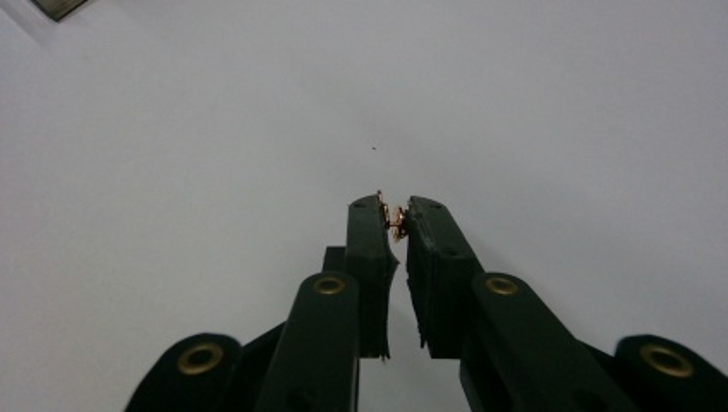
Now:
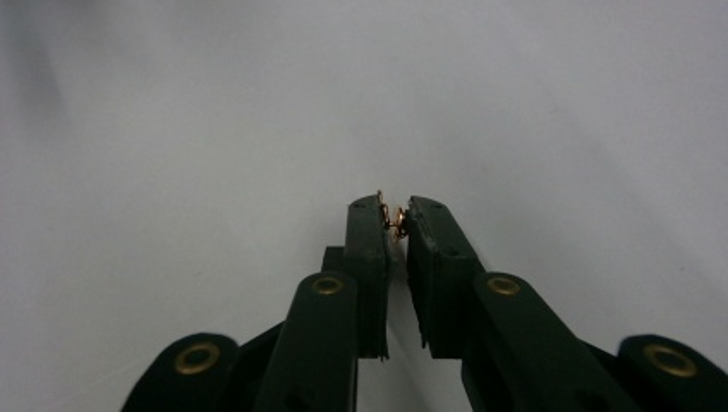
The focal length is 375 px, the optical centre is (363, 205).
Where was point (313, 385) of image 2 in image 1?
on the gripper
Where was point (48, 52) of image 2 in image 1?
out of view
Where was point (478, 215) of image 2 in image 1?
[123, 185]
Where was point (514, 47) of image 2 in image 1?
[153, 67]
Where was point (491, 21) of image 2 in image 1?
[137, 54]
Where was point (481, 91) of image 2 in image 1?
[129, 104]
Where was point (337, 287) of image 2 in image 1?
on the gripper
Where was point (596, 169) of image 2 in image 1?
[206, 130]
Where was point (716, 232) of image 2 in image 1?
[282, 145]
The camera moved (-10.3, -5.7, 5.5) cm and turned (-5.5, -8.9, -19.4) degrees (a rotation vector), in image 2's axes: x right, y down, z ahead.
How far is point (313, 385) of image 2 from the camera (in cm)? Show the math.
Match in image 1: it moves with the camera, so can't triangulate
Depth: about 5.0 cm
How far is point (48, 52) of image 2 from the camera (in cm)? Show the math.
Match in image 1: out of view, so can't triangulate
Depth: about 14.8 cm
